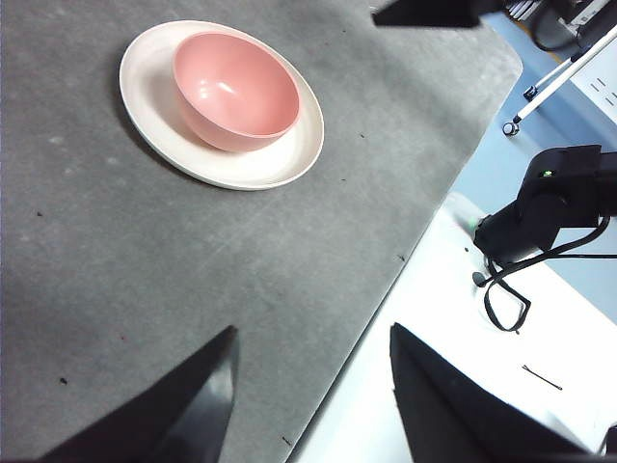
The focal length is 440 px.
What three-part shift, in the hand's frame, reaches the bowl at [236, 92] in inches? Answer in JSON. Positive means right and down and forward.
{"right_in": -3.3, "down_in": -1.9, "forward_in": 14.6}
